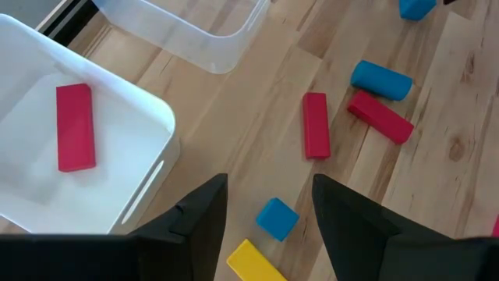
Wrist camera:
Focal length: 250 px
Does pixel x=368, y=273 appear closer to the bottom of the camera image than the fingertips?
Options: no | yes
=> yes
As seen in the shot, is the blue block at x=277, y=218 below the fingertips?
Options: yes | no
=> yes
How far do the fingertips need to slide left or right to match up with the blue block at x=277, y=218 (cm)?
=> Right by 1.5 centimeters
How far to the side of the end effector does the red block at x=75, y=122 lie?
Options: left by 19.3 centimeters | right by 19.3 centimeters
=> left by 19.3 centimeters
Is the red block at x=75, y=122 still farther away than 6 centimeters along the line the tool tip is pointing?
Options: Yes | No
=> Yes
